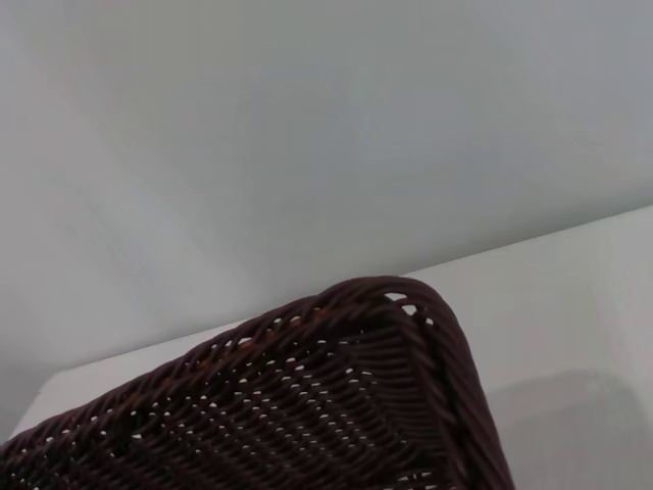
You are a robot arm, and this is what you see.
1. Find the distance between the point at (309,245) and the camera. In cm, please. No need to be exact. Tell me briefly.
I'd say 54 cm.
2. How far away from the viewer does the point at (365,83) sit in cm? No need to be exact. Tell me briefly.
Roughly 42 cm.
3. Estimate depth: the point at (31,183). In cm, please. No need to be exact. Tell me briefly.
Looks like 51 cm.
